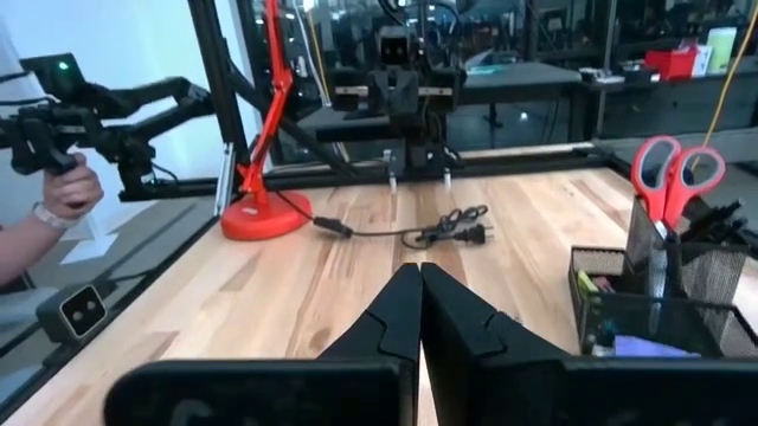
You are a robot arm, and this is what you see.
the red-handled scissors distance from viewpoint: 35.2 cm.
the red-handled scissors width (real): 7.2 cm.
